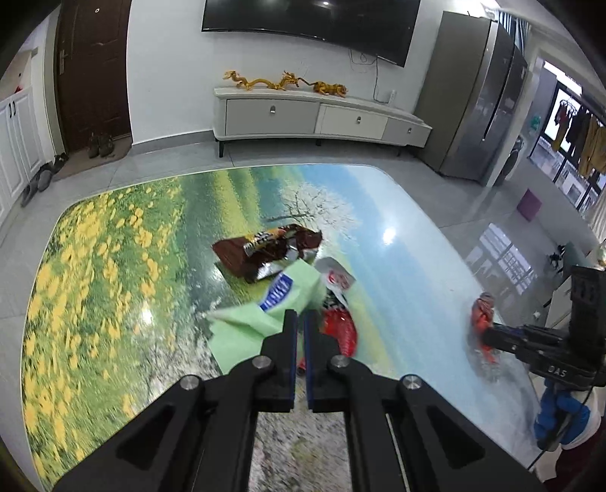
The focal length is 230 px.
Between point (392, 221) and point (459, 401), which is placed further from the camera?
point (392, 221)

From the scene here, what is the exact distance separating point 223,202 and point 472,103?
2166mm

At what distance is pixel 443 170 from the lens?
176.4 cm

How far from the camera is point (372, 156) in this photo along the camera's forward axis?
5.555 feet

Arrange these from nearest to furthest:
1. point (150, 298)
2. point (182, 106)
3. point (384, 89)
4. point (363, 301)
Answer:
point (150, 298) < point (363, 301) < point (182, 106) < point (384, 89)

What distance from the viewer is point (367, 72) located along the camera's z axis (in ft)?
4.52

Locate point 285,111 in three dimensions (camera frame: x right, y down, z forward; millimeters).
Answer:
(-90, -871, 1219)

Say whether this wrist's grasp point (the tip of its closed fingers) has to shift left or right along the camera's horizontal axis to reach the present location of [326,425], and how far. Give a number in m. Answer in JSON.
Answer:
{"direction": "right", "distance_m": 0.020}

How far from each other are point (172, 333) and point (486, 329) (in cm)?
29.0

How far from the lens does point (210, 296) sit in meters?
0.19

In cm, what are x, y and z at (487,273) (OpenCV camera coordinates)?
(107.9, 10.7, 101.6)

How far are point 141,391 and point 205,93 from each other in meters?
1.64

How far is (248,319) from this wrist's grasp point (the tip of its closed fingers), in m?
0.04

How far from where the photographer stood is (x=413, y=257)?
26.7 centimetres

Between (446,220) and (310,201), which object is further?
(446,220)

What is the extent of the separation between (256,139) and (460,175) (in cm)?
199.9

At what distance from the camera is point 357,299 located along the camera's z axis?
0.705 feet

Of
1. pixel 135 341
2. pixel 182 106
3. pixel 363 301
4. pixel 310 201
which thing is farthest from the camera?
pixel 182 106

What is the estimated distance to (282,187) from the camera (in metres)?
0.32

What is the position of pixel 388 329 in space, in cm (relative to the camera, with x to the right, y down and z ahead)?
(8.3, 6.9, 19.7)

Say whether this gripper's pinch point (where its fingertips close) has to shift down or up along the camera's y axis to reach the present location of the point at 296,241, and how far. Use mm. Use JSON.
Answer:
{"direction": "up", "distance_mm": 48}

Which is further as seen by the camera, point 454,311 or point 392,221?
point 392,221

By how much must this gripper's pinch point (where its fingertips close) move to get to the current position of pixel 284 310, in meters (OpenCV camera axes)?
(-0.010, 0.003, 0.024)

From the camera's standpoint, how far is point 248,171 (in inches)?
13.10

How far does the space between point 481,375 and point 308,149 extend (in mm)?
1643

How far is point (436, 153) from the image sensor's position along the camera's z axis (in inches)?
69.05

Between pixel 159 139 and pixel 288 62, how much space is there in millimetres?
1028
